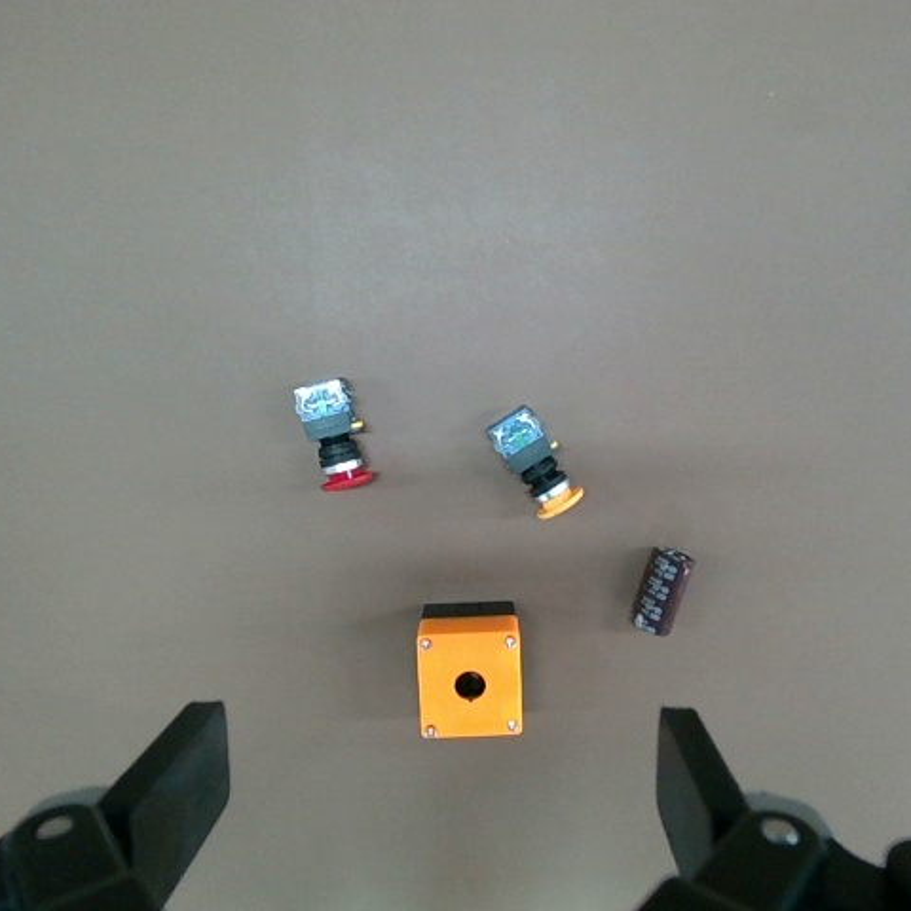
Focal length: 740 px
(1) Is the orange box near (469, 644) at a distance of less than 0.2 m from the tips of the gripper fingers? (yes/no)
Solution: no
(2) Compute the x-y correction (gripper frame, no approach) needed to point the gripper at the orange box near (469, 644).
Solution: left: 0.006 m and down: 0.110 m
